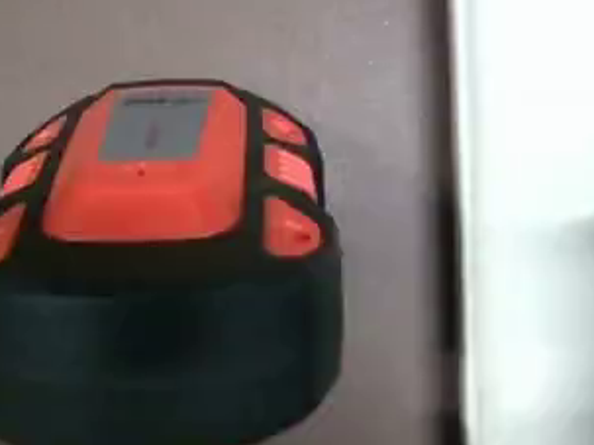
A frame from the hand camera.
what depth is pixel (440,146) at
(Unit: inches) Roughly 8.0 in.
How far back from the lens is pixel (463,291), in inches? Roughly 7.7 in.
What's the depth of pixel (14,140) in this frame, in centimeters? Roughly 19.5 cm.
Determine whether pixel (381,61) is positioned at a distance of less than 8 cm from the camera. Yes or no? No.
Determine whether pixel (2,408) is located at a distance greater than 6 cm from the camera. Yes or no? Yes.
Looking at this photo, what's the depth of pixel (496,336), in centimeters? Roughly 20.6 cm.
